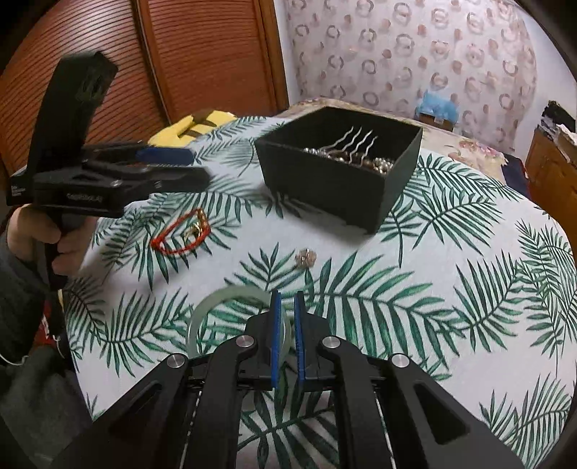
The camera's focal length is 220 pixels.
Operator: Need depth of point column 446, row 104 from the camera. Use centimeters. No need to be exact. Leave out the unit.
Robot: 121
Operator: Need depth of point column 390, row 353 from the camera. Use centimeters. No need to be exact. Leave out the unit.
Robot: 11
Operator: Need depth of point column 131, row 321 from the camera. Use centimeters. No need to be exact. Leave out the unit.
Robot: 15
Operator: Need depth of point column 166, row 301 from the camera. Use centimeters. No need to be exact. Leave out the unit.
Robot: 16
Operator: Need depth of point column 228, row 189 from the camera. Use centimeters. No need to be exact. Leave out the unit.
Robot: 25
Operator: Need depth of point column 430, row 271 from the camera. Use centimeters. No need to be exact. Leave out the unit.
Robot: 14
